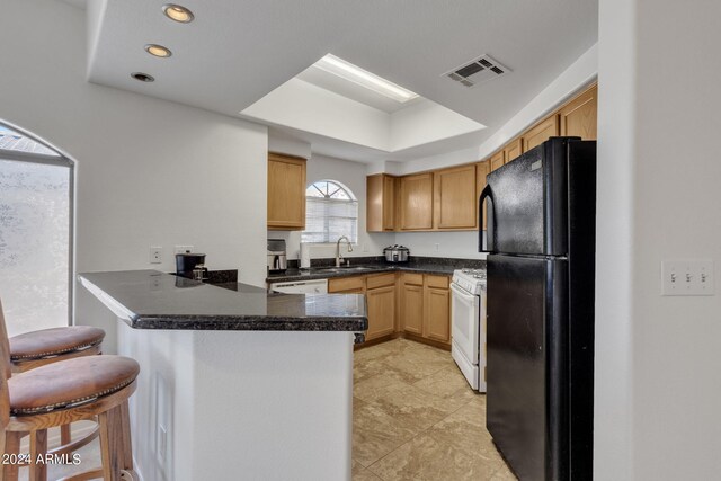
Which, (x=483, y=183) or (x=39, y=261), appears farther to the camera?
(x=483, y=183)

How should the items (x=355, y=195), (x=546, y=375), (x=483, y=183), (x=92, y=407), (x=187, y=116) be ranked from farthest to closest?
(x=355, y=195)
(x=483, y=183)
(x=187, y=116)
(x=546, y=375)
(x=92, y=407)

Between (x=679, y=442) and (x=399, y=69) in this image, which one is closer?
(x=679, y=442)

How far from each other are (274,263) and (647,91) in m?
3.25

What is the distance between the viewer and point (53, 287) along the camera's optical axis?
2154 millimetres

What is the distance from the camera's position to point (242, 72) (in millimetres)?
2080

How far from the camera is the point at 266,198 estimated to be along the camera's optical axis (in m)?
3.04

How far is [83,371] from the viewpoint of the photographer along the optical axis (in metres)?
1.17

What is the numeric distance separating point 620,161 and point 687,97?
0.30 meters

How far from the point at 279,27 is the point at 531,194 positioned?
1.49 meters

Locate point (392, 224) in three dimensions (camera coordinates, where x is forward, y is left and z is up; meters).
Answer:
(4.69, -0.47, 0.23)

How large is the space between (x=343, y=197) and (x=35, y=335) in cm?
343

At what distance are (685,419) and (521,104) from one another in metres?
2.28

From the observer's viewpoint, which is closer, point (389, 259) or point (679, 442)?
point (679, 442)

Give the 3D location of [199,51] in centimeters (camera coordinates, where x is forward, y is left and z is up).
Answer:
(185, 93, 109)

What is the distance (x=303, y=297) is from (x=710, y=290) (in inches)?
56.1

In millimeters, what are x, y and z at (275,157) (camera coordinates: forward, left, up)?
(3367, 895, 877)

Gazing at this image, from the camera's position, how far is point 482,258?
13.1 feet

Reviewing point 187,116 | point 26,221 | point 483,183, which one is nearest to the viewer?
point 26,221

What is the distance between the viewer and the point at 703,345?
1104 millimetres

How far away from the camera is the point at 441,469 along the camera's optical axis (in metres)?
1.79

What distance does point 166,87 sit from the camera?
229 cm

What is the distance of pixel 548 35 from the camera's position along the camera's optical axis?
1742mm
